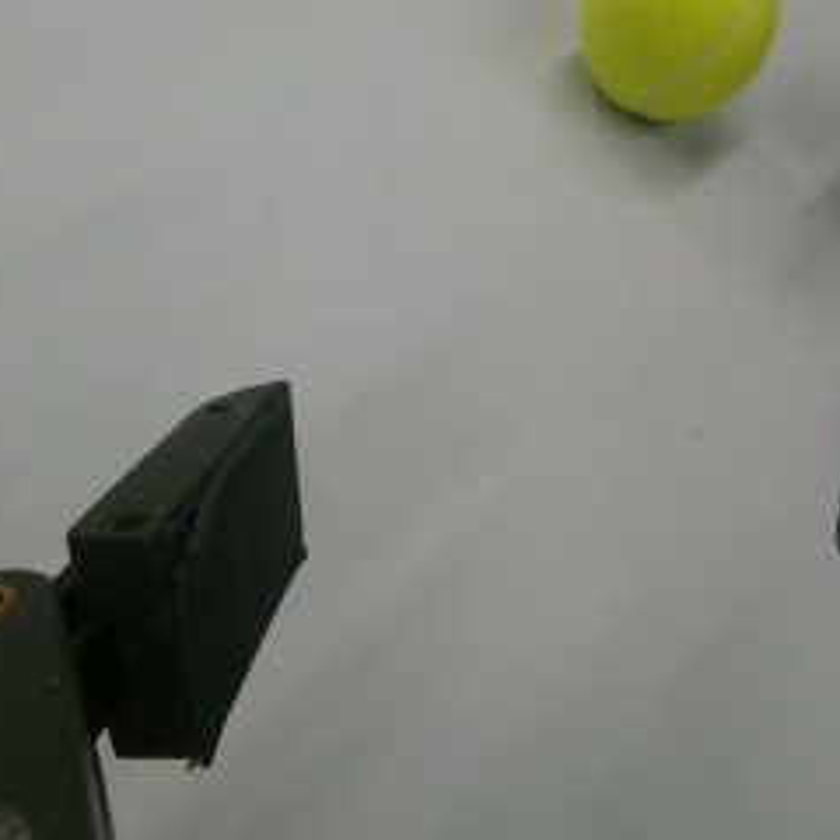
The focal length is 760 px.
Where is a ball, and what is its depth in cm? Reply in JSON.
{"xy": [680, 54], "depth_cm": 24.0}
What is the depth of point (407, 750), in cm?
16.4
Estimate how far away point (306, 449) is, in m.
0.188
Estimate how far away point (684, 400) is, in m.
0.230
